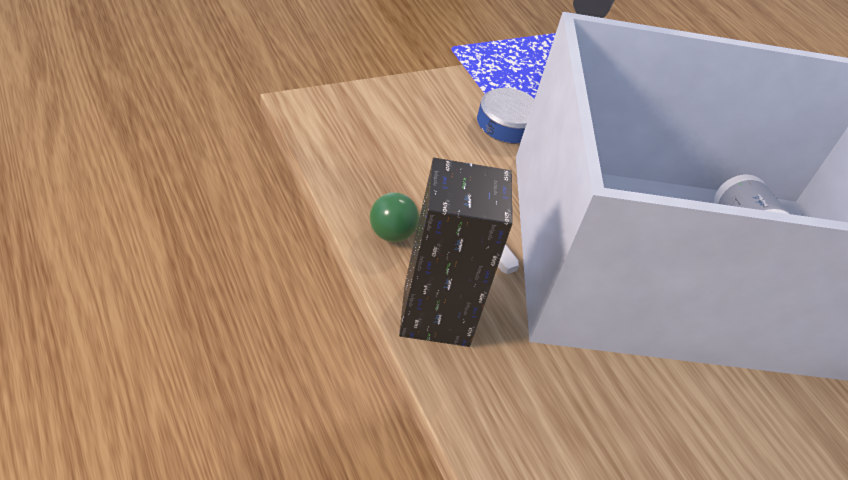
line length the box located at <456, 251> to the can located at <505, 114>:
38.2 cm
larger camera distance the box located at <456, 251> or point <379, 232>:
point <379, 232>
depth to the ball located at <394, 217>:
89.0 cm
